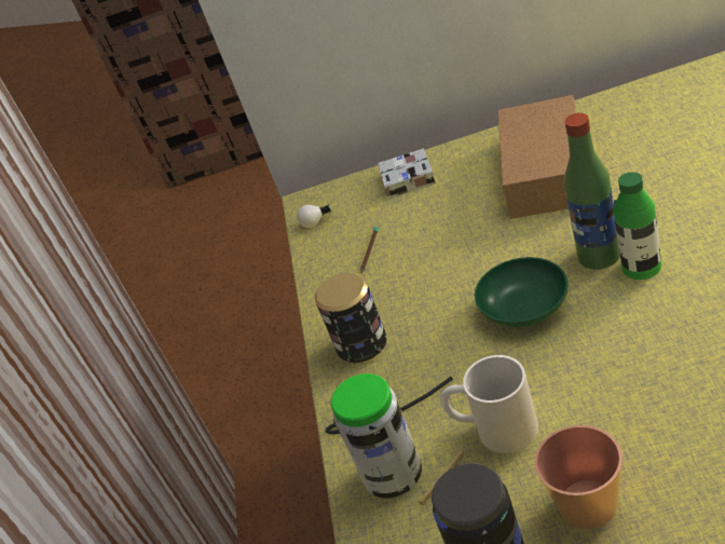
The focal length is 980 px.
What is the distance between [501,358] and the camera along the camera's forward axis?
1.167m

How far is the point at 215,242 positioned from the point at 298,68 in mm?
1259

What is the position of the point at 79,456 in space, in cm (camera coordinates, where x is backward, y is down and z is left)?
(-136.2, 25.5, 39.2)

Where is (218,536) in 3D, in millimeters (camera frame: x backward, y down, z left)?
(-1893, 510, 278)

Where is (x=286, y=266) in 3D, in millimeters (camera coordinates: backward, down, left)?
(-2665, -16, 206)

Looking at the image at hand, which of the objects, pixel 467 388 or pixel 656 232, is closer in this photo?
pixel 467 388

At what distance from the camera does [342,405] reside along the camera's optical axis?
1103 mm

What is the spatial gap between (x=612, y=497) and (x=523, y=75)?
2.965ft

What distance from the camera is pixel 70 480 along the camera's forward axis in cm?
130.8

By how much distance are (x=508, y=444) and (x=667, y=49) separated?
907 millimetres

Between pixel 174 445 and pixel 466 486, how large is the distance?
91.5 centimetres

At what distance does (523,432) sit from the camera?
115.8 cm

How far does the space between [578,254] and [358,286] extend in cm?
31.8

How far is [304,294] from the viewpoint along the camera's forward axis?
4.943ft

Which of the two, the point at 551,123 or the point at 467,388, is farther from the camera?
the point at 551,123

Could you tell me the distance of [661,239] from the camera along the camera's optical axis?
1.376 metres

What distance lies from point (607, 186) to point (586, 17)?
0.506 metres

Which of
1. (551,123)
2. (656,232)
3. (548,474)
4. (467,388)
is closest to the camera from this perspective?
(548,474)

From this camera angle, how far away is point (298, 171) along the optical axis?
177.7 centimetres

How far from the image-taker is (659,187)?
1.460 metres

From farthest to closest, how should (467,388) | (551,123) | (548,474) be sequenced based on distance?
1. (551,123)
2. (467,388)
3. (548,474)

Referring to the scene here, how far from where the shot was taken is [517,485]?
1.138 meters

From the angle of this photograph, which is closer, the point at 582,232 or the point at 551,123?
the point at 582,232
